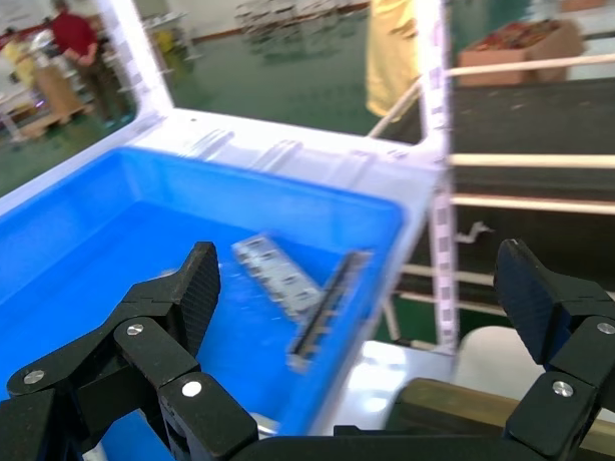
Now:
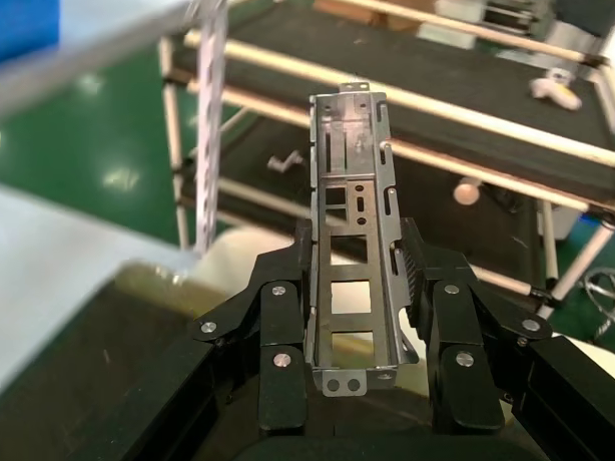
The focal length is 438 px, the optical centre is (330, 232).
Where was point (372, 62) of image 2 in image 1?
[538, 125]
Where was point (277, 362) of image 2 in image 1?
on the gripper
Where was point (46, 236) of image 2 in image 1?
hidden
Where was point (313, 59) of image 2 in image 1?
[485, 144]
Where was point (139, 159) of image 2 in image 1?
hidden
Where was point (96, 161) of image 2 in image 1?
hidden
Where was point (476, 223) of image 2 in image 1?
out of view
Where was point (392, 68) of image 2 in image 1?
[564, 127]
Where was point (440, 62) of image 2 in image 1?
[612, 103]
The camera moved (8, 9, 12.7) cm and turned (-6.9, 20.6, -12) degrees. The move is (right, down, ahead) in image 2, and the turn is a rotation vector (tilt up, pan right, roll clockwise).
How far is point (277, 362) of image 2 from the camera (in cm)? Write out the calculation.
In image 1: it moves with the camera, so can't triangulate
Depth ≈ 9.7 cm
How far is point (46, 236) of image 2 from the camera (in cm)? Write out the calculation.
In image 1: hidden, so can't triangulate
Depth ≈ 62.3 cm
